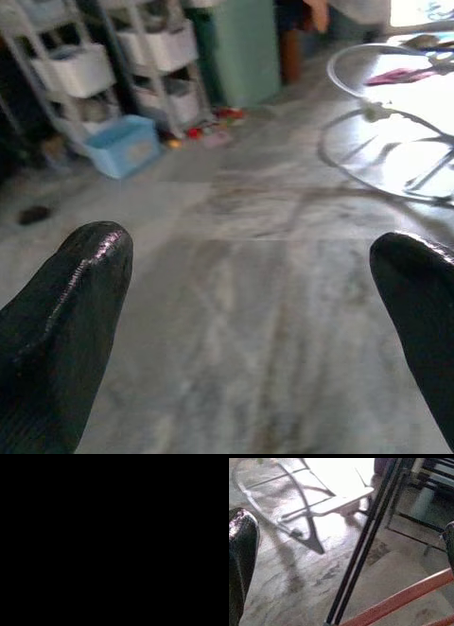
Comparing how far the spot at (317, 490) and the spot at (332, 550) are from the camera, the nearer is the spot at (332, 550).
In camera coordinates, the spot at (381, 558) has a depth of 4.2 ft.
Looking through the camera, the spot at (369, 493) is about 4.3 ft away.
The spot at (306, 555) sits 3.9 ft from the camera.
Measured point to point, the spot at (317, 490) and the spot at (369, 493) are 1.2 ft apart.
